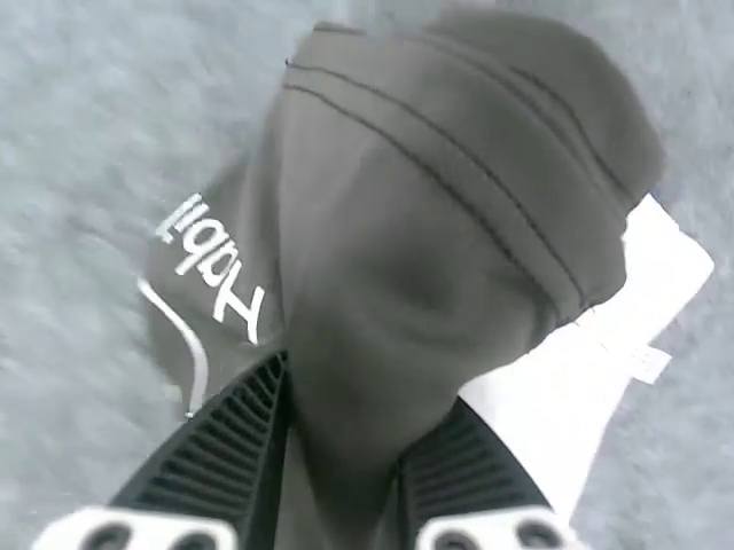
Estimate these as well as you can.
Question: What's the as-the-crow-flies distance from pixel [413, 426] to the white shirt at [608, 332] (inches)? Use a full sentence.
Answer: The Euclidean distance from pixel [413, 426] to the white shirt at [608, 332] measures 4.5 in.

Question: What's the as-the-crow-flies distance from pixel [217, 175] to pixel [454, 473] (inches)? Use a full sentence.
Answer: The Euclidean distance from pixel [217, 175] to pixel [454, 473] measures 7.9 in.

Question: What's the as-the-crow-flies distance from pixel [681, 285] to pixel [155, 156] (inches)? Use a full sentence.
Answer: The Euclidean distance from pixel [681, 285] to pixel [155, 156] measures 9.3 in.

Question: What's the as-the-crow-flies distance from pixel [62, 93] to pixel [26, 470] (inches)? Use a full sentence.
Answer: The Euclidean distance from pixel [62, 93] to pixel [26, 470] measures 7.1 in.

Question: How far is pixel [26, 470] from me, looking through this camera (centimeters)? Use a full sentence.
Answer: From the lens, pixel [26, 470] is about 25.0 cm away.

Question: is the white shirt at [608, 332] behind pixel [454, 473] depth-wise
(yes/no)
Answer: Yes

